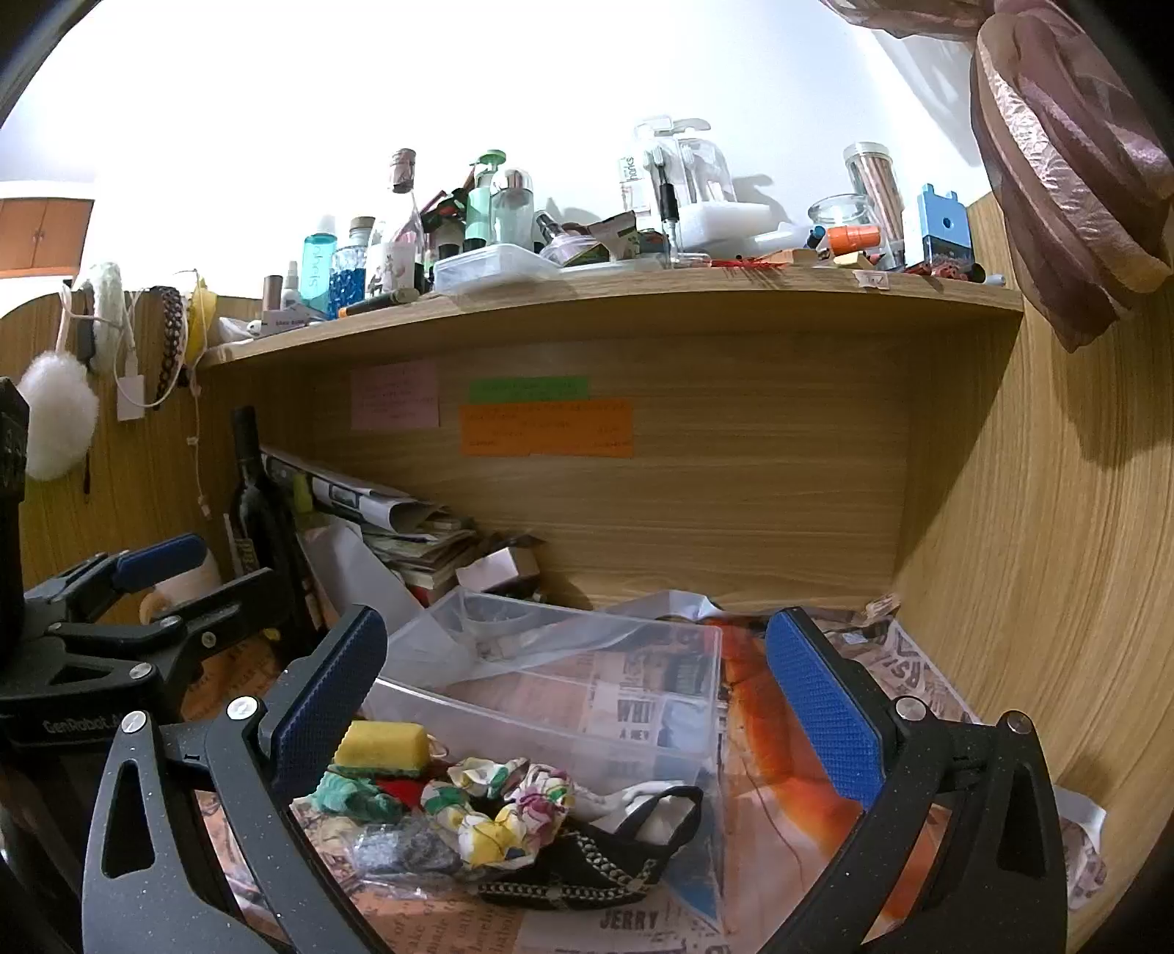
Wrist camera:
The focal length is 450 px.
If a hand at the photo's centre retreats from the yellow sponge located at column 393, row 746, does it go right or left?
A. left
B. right
B. right
If someone looks at a mirrored copy of this photo, which side, left or right, should they search for the yellow sponge?
A. right
B. left
A. right
